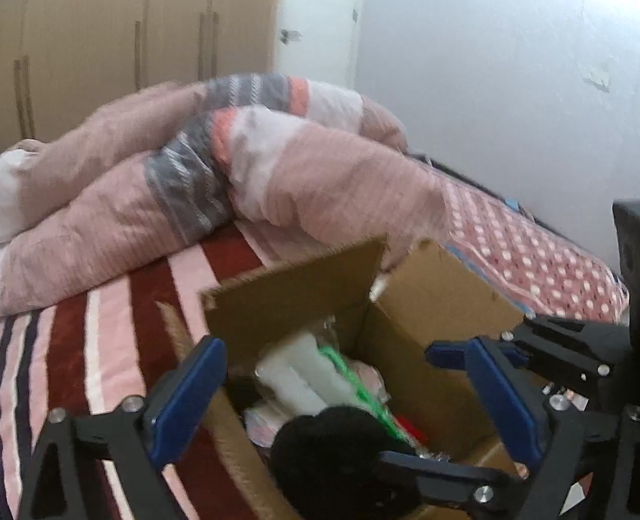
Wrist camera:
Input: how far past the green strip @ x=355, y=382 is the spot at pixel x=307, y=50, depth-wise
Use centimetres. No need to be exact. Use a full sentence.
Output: Taking the green strip @ x=355, y=382 as the reference, the spot at pixel x=307, y=50 is farther away by 212 centimetres.
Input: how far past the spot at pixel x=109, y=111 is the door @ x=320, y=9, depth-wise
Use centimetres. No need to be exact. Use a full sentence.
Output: Taking the spot at pixel x=109, y=111 as the reference, the door @ x=320, y=9 is farther away by 153 centimetres.
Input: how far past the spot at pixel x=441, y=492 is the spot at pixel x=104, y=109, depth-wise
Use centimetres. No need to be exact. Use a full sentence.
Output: Taking the spot at pixel x=441, y=492 as the reference, the spot at pixel x=104, y=109 is farther away by 52 centimetres.
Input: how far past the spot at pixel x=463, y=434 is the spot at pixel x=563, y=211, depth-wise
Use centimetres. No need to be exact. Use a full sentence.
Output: Taking the spot at pixel x=463, y=434 as the reference, the spot at pixel x=563, y=211 is farther away by 121 centimetres.
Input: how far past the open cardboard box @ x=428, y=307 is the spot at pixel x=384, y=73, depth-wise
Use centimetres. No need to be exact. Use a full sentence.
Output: Taking the open cardboard box @ x=428, y=307 as the reference, the spot at pixel x=384, y=73 is farther away by 210 centimetres.
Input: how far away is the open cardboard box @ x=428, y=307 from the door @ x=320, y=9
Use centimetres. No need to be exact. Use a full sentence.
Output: Taking depth into account, the door @ x=320, y=9 and the open cardboard box @ x=428, y=307 are 293 centimetres apart.
